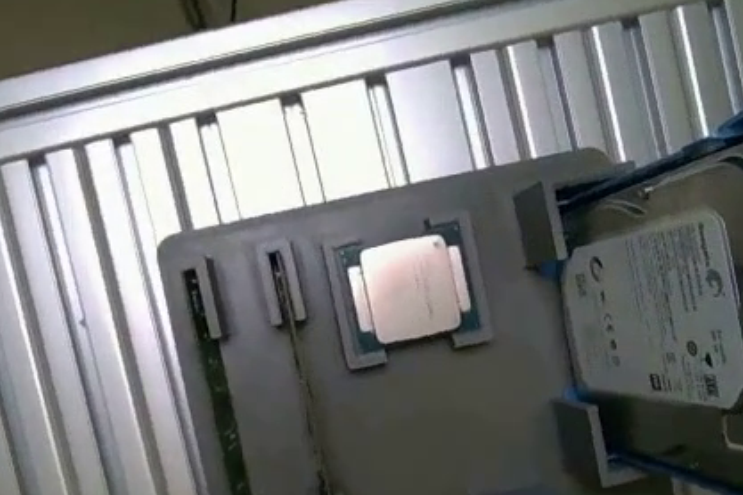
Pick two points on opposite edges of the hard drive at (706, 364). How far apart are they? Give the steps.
Physical span ≈ 9.9 cm
Opposite edges: (674, 172), (727, 488)
Span in the image = √((727 - 674)² + (488 - 172)²) = 320 px
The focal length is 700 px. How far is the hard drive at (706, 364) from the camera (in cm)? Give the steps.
Depth = focal length · physical span / span in the image = 700 · 9.9 / 320 = 21.7 cm
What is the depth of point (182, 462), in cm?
32.5
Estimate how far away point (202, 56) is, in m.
0.317
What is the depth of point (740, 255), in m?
0.188
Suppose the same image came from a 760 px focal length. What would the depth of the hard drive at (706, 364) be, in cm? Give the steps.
Depth = focal length · physical span / span in the image = 760 · 9.9 / 320 = 23.5 cm
